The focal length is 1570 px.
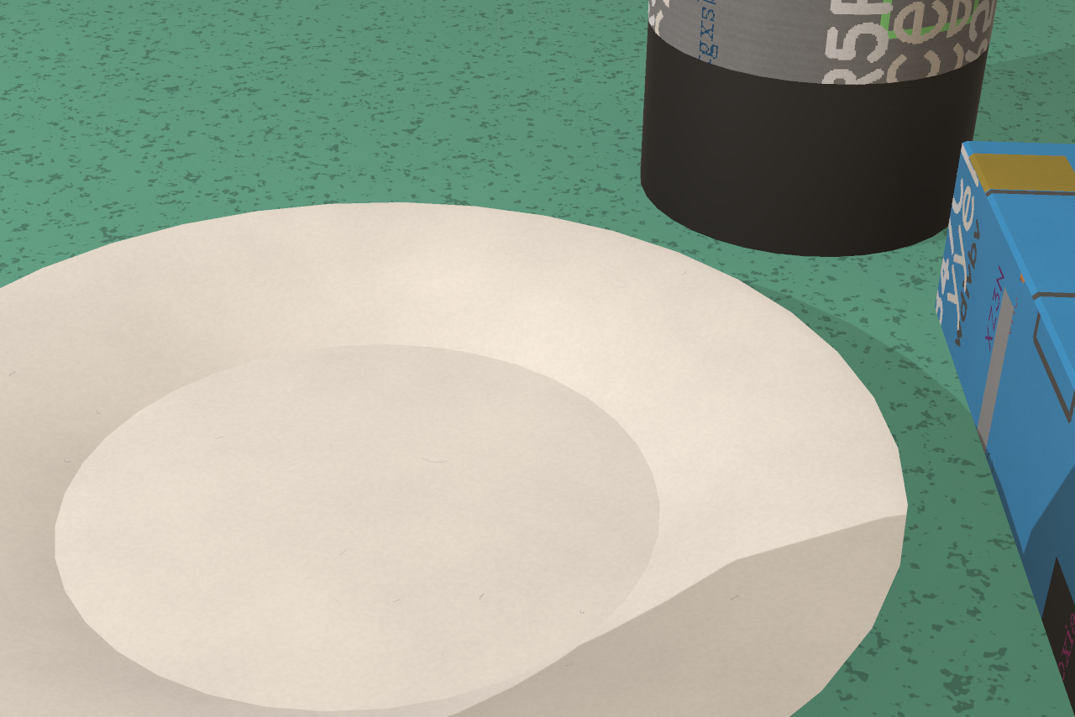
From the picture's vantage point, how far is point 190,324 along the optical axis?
0.298 meters

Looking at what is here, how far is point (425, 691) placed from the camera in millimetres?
222

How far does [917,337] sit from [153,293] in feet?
0.493

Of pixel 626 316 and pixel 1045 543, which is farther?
pixel 626 316

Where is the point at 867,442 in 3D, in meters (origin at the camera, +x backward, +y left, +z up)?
(-0.256, -0.054, -0.014)

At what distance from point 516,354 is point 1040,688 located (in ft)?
0.374

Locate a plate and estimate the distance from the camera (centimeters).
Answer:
(427, 477), 26.6 centimeters

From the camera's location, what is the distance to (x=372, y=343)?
0.991ft

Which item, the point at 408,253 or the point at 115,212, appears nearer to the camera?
the point at 408,253

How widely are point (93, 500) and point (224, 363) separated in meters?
0.044

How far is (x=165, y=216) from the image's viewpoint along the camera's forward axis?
35.6 cm

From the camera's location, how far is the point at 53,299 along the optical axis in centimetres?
29.5

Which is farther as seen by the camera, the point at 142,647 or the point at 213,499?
the point at 213,499

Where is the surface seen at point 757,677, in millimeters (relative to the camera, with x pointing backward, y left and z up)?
(-210, -29, -43)

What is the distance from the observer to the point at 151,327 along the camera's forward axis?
0.295 meters

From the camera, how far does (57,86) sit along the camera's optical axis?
42.1 cm

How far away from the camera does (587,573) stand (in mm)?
245

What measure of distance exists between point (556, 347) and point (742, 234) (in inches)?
2.70
